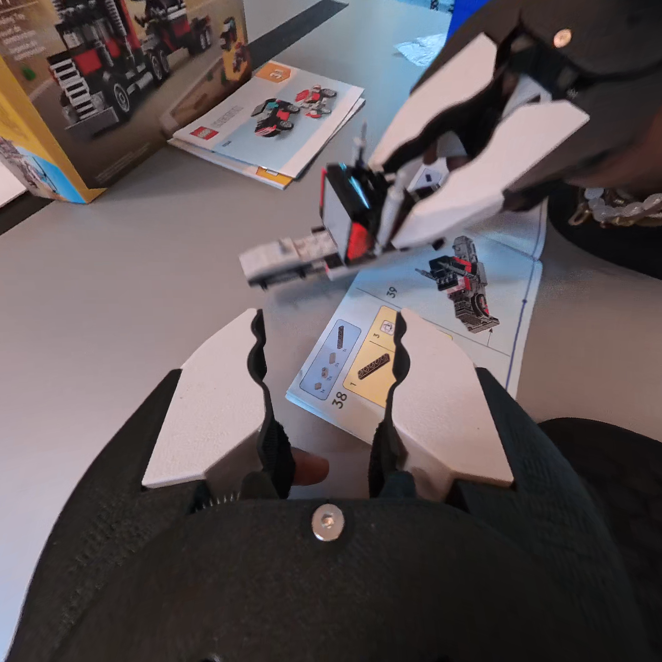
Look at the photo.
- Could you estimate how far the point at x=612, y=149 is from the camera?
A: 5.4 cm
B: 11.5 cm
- B
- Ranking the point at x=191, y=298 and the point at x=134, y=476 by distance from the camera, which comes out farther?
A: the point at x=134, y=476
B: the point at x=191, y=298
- B
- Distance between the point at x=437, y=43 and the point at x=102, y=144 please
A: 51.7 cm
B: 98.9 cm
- A
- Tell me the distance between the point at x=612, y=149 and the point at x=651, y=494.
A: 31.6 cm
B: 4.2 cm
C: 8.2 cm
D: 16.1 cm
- D
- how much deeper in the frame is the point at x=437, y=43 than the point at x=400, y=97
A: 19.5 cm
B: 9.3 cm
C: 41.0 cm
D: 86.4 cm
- B
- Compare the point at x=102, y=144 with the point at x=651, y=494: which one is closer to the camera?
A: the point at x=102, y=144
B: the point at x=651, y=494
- B
